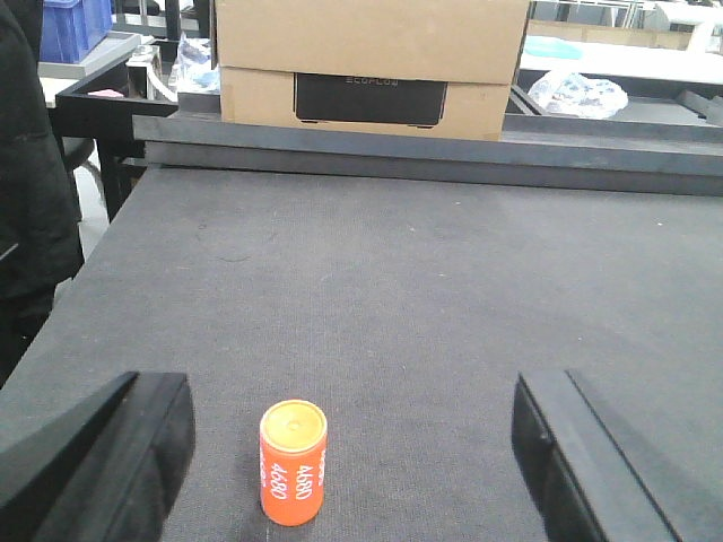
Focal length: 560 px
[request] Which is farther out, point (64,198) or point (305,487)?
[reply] point (64,198)
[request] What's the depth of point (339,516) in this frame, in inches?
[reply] 15.9 inches
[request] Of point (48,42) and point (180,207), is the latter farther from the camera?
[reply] no
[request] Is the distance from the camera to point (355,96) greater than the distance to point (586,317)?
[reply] yes
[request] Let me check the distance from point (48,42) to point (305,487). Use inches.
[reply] 51.5 inches
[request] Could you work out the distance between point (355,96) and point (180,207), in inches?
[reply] 12.4 inches
